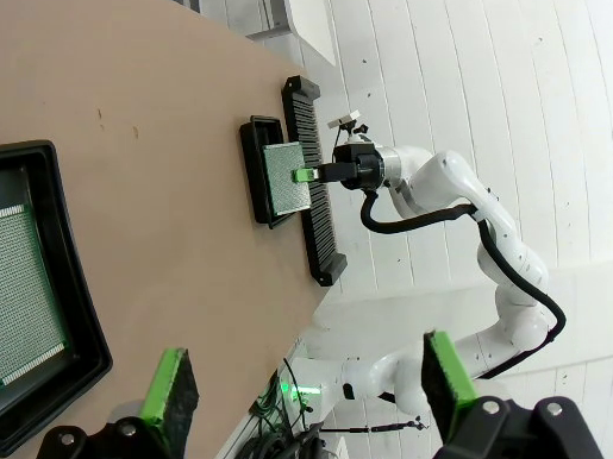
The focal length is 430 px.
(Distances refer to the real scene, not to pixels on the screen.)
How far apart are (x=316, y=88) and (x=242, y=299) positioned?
59.3 cm

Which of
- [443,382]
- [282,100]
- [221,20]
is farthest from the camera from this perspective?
[221,20]

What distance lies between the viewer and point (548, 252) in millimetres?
1903

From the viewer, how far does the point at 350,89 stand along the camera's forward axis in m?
2.032

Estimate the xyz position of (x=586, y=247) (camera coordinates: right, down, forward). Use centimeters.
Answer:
(139.7, 10.3, 184.1)

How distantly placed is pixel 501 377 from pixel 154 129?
222.3cm

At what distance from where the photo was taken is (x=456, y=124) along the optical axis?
75.66 inches

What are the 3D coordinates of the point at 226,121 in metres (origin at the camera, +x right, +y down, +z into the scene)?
(-0.123, -0.165, 0.640)

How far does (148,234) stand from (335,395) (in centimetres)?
83.8

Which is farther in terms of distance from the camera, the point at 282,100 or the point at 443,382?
the point at 282,100

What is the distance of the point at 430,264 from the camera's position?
2.100 metres

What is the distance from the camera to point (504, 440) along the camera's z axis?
0.292 ft

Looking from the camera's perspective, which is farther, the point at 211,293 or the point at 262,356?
the point at 262,356

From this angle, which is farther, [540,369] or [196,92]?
[540,369]

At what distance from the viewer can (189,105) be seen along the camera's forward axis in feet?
1.770

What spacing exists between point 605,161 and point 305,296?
5.738ft

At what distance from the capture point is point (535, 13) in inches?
65.85

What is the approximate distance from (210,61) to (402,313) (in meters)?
1.802

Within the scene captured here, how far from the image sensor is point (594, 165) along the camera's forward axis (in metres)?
1.755

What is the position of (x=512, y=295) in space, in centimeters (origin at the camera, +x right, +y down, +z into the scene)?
(41.4, 13.6, 79.5)

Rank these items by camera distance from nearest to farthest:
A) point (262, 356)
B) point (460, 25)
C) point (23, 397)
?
point (23, 397), point (262, 356), point (460, 25)

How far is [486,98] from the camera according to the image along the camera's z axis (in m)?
1.848

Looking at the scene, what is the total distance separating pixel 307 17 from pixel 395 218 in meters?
1.130
